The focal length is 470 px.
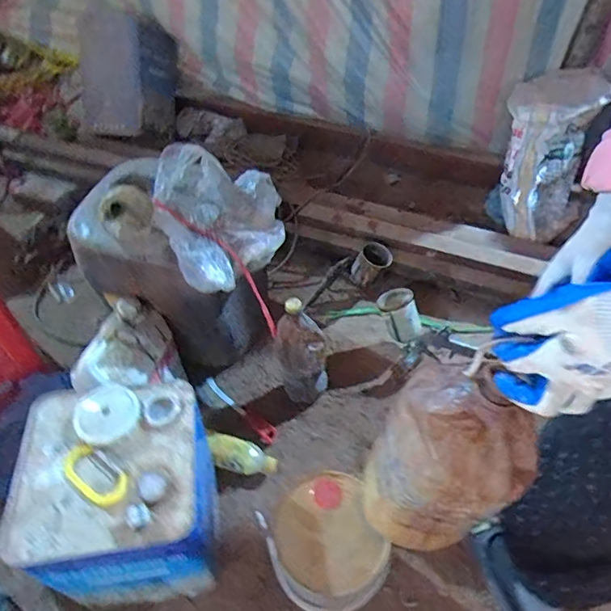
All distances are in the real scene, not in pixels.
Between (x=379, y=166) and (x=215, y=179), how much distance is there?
0.70 meters

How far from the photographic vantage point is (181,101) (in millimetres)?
1553

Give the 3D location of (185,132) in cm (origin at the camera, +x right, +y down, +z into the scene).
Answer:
(-40.7, -58.8, 158.0)

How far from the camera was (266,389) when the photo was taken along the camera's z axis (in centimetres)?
109.5

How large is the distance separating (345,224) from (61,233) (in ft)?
2.64

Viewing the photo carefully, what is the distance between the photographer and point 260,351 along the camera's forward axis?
1122mm

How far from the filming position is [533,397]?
1.252ft

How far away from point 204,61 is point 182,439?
119.2 cm

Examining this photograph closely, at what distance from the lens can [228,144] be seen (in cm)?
150.2

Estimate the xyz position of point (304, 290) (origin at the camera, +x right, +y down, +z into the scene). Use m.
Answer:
(-0.003, -0.040, 1.247)

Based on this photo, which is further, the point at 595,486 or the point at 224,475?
the point at 224,475

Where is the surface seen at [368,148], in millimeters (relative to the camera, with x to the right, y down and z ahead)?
(190, -476, 1409)

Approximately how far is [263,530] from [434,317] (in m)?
0.63

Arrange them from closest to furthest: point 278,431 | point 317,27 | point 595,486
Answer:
1. point 595,486
2. point 278,431
3. point 317,27

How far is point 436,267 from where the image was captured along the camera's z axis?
1.20 meters

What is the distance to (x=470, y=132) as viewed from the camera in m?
1.30

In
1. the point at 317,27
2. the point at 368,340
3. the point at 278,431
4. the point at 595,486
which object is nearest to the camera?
the point at 595,486

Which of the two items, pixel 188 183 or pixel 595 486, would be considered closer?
pixel 595 486

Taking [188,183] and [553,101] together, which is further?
[553,101]

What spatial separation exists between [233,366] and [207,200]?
413 millimetres

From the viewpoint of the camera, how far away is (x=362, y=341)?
1136 mm

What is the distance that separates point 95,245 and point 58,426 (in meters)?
0.34

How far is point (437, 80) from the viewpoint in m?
1.20
